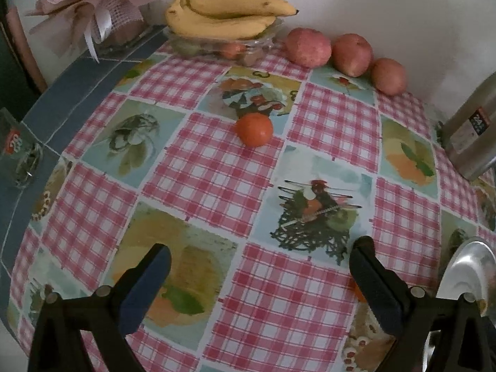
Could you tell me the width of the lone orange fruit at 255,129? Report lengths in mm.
38mm.
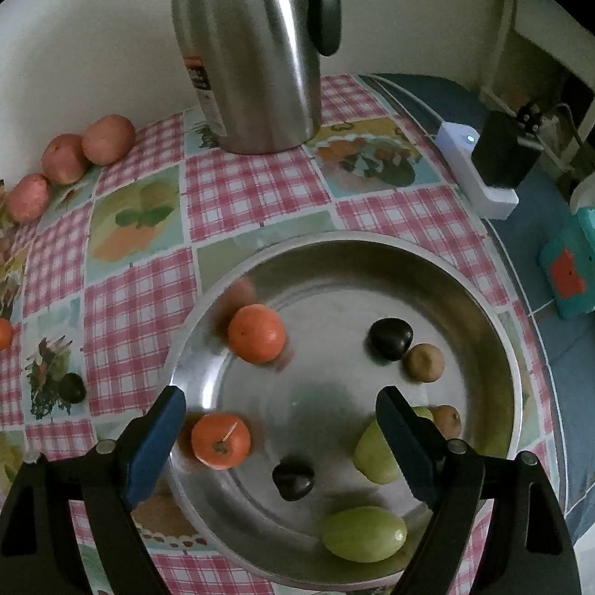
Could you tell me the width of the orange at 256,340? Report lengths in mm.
38mm.
